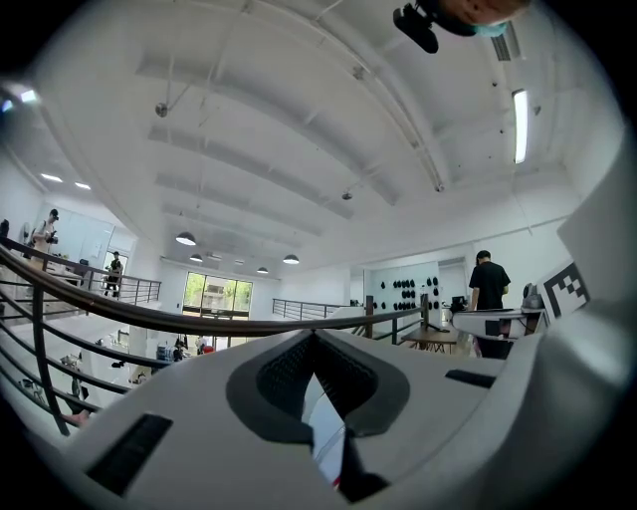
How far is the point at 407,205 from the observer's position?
351.5 centimetres

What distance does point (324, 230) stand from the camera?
594.7cm

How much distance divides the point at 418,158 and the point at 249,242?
654.6 cm

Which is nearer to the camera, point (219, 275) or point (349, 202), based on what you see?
point (349, 202)

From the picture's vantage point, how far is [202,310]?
6.192 metres

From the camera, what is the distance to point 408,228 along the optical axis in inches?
134.16

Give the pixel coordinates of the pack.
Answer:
[326, 432]

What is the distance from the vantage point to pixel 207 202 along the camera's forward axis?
3963 mm

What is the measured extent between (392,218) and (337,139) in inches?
98.55

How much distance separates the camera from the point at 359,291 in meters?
6.073

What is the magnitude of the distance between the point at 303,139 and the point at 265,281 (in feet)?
23.290

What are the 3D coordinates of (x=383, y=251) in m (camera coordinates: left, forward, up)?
(-1.799, 3.856, 0.117)

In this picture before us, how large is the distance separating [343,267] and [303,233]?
2.164 meters

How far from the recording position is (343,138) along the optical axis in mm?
2279

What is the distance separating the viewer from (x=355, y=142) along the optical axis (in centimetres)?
232.8

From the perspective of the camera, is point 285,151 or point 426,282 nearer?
point 285,151

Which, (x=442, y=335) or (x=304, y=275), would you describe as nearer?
(x=442, y=335)

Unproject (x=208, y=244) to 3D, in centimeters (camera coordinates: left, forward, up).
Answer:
(489.7, 592.7, 51.2)
